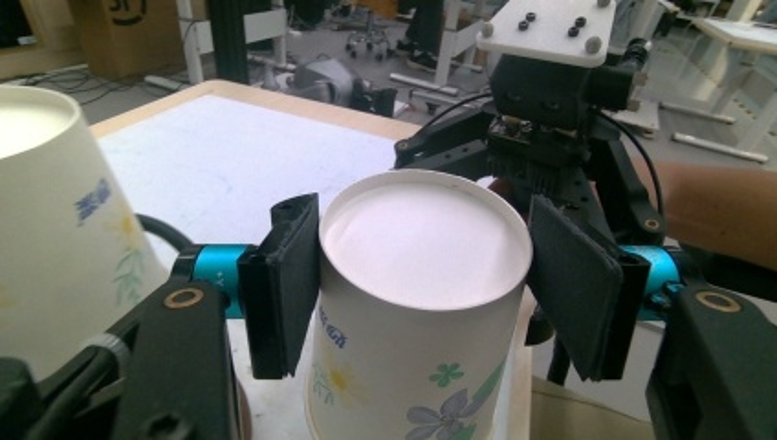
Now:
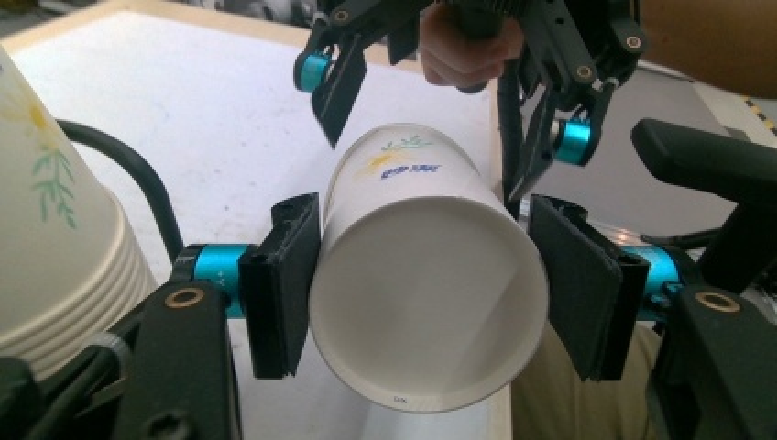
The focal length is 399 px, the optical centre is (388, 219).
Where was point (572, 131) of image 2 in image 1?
hidden
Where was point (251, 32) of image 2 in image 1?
[312, 114]
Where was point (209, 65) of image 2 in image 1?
[271, 144]
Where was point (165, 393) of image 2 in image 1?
on the gripper
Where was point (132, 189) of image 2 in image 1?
hidden
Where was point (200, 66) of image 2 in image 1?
[263, 145]
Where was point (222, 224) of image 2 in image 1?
hidden
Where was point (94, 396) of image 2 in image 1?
on the gripper
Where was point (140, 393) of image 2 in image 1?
on the gripper
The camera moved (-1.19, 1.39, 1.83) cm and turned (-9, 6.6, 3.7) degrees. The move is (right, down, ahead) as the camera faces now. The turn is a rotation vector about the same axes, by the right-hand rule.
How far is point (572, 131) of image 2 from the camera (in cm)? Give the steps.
Same point in image 1: hidden, so can't triangulate
Estimated depth ≈ 14.3 cm
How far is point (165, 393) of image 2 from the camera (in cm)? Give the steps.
Same point in image 1: it moves with the camera, so can't triangulate
Estimated depth ≈ 5.0 cm
